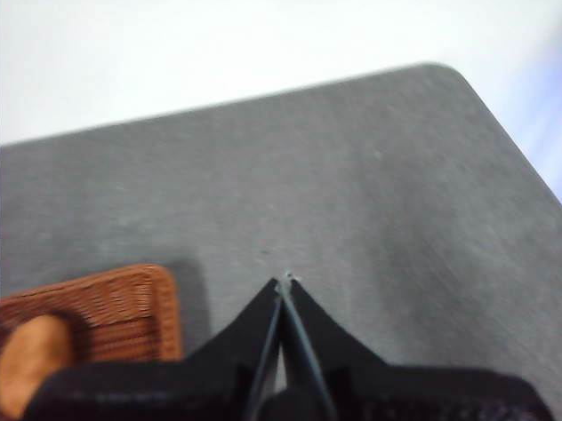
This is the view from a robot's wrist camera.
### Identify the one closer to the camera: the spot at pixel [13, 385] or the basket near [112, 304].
the spot at pixel [13, 385]

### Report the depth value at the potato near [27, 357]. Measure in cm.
35.6 centimetres

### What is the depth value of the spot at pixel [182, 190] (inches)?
21.4 inches

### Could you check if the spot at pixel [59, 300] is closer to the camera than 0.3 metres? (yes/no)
no

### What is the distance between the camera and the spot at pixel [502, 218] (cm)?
49.0 centimetres

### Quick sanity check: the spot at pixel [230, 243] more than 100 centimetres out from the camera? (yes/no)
no

